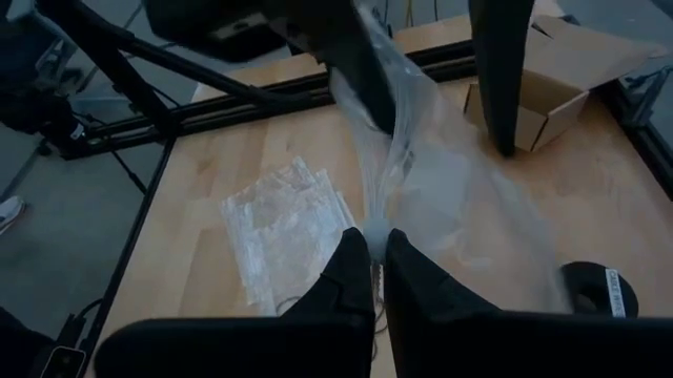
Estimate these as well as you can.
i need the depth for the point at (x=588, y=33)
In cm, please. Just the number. 49.8
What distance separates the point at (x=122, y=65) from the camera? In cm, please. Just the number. 55.6
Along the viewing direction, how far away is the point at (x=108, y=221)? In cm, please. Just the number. 163.6
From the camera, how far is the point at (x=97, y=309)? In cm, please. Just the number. 48.2
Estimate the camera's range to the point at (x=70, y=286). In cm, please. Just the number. 146.4
